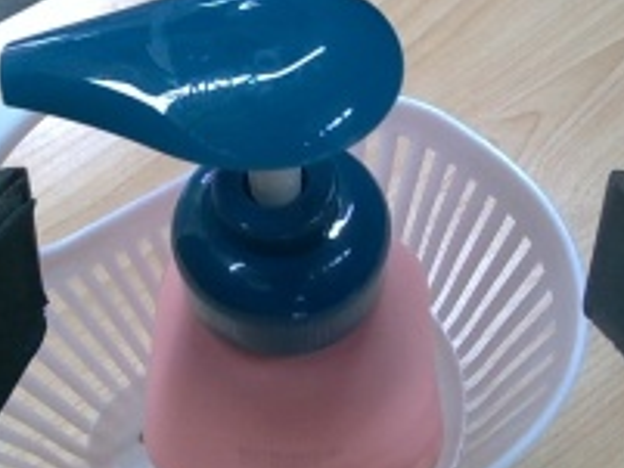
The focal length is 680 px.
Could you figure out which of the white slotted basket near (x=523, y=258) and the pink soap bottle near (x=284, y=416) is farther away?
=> The white slotted basket
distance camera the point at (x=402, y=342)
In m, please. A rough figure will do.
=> 0.13 meters
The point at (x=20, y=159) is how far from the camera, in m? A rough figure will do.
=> 0.29 meters
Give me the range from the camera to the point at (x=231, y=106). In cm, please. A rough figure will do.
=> 7 centimeters
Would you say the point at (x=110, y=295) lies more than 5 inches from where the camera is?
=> Yes
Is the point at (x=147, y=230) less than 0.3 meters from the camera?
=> Yes
